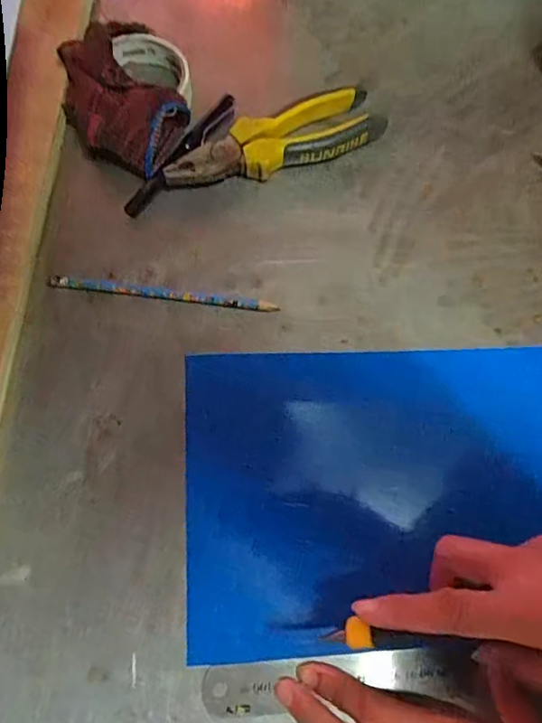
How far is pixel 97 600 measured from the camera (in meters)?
0.318

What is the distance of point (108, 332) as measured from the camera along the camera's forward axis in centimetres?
37.2

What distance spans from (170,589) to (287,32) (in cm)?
50.1

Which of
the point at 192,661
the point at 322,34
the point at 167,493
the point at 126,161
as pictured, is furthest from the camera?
the point at 322,34

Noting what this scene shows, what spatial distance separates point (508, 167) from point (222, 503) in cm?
38.3

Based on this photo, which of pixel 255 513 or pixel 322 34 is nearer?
pixel 255 513

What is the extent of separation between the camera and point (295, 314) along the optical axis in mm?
386

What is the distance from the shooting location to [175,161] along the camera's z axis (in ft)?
1.348

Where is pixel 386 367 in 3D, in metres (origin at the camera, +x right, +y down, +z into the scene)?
(0.087, 0.004, 0.383)

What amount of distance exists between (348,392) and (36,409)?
0.723 ft

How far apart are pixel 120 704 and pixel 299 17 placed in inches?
22.88

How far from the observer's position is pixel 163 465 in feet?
1.141

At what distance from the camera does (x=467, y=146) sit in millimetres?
457

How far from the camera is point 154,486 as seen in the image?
1.120 feet

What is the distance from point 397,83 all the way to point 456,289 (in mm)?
215

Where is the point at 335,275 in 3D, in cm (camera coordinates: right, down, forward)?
(5.1, -6.8, 40.0)

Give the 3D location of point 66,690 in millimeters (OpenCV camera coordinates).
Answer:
(-121, 194, 300)

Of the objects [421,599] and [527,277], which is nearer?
[421,599]

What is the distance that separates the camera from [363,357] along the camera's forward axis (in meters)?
0.382

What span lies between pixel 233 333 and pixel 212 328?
0.053 ft

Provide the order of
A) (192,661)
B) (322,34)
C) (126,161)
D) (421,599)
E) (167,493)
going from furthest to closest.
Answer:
(322,34)
(126,161)
(167,493)
(192,661)
(421,599)

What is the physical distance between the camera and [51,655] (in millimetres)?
306

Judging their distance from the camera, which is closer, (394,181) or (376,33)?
(394,181)
